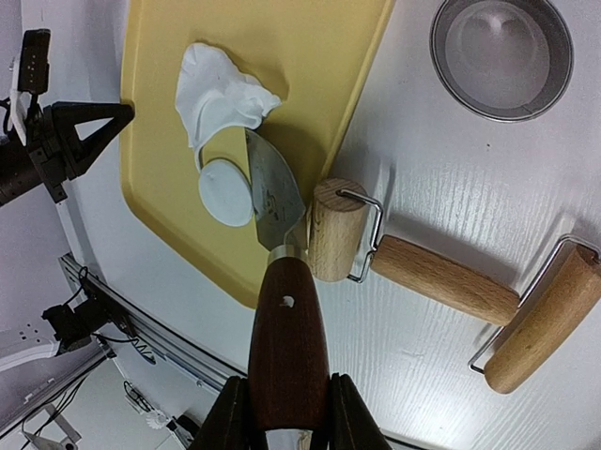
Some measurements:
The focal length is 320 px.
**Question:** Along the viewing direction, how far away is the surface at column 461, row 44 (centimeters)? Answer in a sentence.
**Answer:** The surface at column 461, row 44 lies at roughly 12.7 centimeters from the camera.

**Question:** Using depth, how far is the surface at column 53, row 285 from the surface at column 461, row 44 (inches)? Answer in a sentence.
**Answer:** A string stretched from the surface at column 53, row 285 to the surface at column 461, row 44 would measure 34.3 inches.

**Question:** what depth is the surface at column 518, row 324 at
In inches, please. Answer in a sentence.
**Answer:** The estimated depth of the surface at column 518, row 324 from the camera is 6.3 inches.

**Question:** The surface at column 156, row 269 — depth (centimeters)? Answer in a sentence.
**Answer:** In this image, the depth of the surface at column 156, row 269 is roughly 39.3 centimeters.

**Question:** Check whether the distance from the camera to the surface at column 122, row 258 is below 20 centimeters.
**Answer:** No.

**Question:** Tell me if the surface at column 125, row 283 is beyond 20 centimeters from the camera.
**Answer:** Yes.

